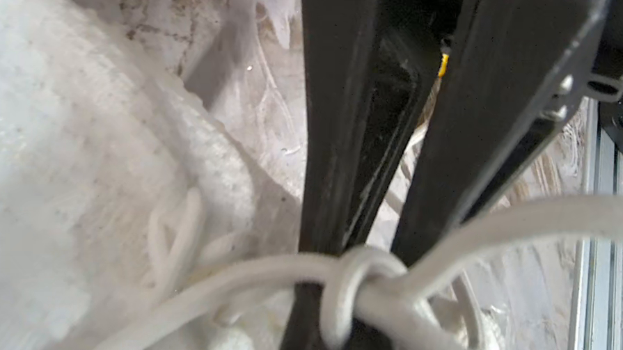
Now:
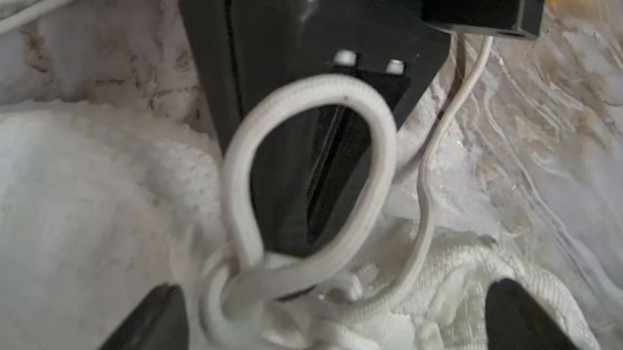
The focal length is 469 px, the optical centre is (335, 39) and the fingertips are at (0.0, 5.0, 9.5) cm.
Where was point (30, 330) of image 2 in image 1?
out of view
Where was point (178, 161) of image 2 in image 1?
[178, 113]
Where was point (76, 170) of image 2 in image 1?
[49, 73]
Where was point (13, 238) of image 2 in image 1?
out of view
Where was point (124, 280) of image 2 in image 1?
[65, 244]
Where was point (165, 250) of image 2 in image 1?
[133, 219]
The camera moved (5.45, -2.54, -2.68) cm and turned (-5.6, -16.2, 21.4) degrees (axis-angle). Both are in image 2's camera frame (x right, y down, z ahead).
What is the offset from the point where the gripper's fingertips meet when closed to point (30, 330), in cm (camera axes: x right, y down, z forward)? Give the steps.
Match in image 1: out of view, so can't triangulate
Estimated depth ≈ 13.4 cm
Right of the camera ≈ -8.7 cm
Down from the camera ≈ 7.8 cm
Offset = (right, down, depth) - fingertips = (-8.7, 7.8, 13.4) - (0.0, 5.0, 9.5) = (-8.7, 2.8, 3.9) cm
If I closed now, would that point be between the fingertips? no
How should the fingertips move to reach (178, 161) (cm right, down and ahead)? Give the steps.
Match in image 1: (178, 113)
Lens distortion: small
Corrected for the turn = (178, 113) rotated by (5.6, 16.2, -21.4) degrees = (341, 90)
Parallax in x = 341 - 178 = 163 px
Pixels from centre = 341 - 335 = 6 px
Depth = (focal length · move right - pixels from centre · move ahead) / parallax = (469 · 5.45 - 6 · (-2.68)) / 163 = (2556.05 - (-16.08)) / 163 = 2572.13 / 163 = 15.8 cm
Right of the camera ≈ -5.3 cm
Down from the camera ≈ 3.8 cm
Offset = (right, down, depth) - fingertips = (-5.3, 3.8, 15.8) - (0.0, 5.0, 9.5) = (-5.3, -1.2, 6.3) cm
If I closed now, would that point be between the fingertips? no
